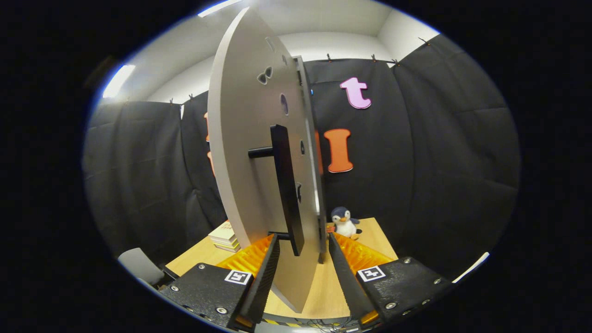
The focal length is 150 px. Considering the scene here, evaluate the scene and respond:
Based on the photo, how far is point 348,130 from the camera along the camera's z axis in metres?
0.840

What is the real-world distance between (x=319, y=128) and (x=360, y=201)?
0.583 meters

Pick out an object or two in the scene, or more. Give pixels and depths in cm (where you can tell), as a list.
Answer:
- shoe cabinet door [245, 138]
- dark bar handle [286, 189]
- toy penguin [344, 222]: 67.6 cm
- wooden desk [374, 236]: 67.0 cm

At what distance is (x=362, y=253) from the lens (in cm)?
9.4

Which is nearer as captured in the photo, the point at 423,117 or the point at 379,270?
the point at 379,270

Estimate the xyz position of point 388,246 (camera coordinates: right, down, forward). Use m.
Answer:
(0.413, 0.397, 0.538)

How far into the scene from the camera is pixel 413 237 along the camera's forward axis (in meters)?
0.816

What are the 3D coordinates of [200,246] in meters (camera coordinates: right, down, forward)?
(-0.621, 0.527, 0.674)

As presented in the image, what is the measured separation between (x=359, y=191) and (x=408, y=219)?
514 mm

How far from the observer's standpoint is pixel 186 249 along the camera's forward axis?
0.844 m

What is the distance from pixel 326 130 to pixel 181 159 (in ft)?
3.861

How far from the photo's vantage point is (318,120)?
0.850 m

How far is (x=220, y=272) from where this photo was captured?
0.202 ft

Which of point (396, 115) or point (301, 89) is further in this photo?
point (396, 115)

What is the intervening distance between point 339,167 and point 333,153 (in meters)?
0.099

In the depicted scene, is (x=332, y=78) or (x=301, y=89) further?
(x=332, y=78)

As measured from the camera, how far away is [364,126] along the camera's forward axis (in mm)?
819

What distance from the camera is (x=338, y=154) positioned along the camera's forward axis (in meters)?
0.873
